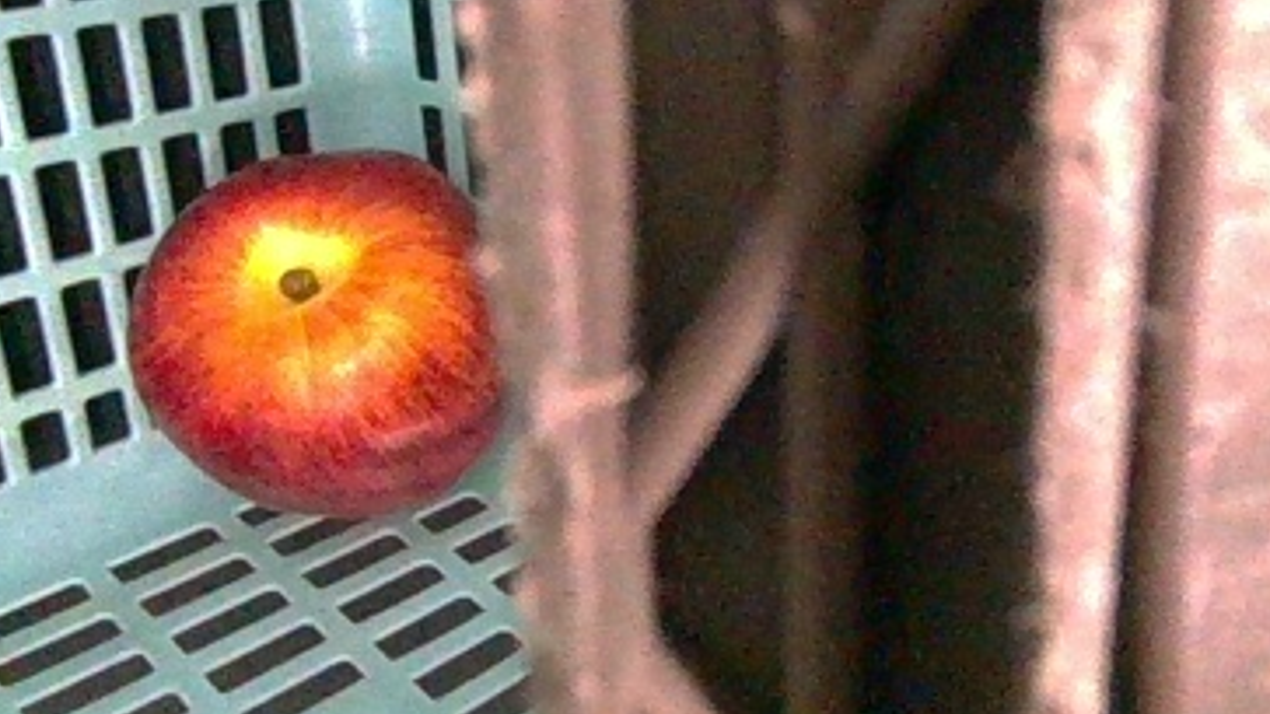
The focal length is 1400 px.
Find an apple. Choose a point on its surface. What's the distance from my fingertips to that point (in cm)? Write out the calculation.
Where the fingertips would meet: pixel (954, 557), depth ≈ 10.2 cm
Apple: pixel (316, 365), depth ≈ 26.4 cm
Forward = object depth − fingertip depth = 26.4 − 10.2 = 16.2 cm
Right of the fingertips ≈ -10.6 cm
Down from the fingertips ≈ -0.2 cm
Distance = √(forward² + right² + down²) = √(16.2² + (-10.6)² + (-0.2)²) = 19.4 cm
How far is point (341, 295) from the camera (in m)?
0.27
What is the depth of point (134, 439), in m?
0.32
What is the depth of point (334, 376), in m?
0.27
